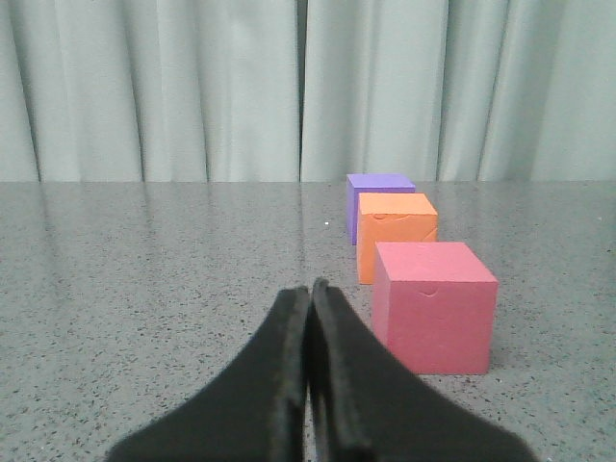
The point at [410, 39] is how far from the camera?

670 mm

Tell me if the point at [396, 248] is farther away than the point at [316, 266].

no

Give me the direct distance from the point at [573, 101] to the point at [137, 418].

722 mm

